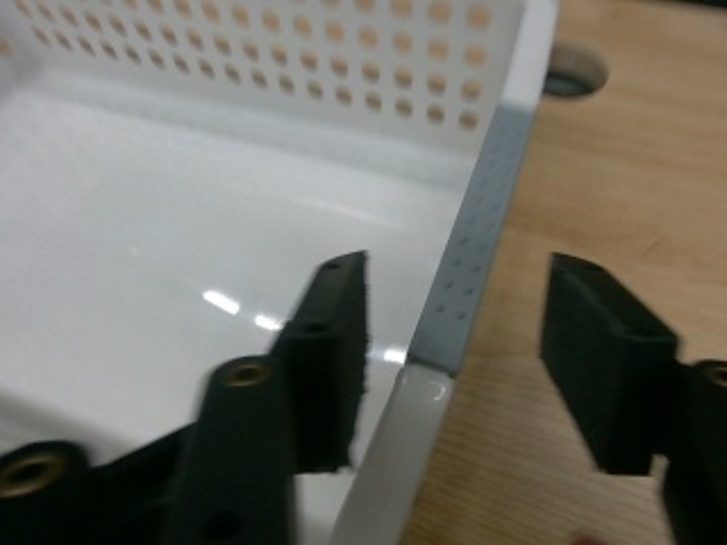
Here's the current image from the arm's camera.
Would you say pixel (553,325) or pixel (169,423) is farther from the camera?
pixel (169,423)
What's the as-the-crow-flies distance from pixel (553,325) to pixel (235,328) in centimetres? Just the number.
13.8
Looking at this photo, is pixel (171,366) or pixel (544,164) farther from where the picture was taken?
pixel (544,164)
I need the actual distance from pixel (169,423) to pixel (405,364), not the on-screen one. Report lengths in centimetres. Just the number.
12.1
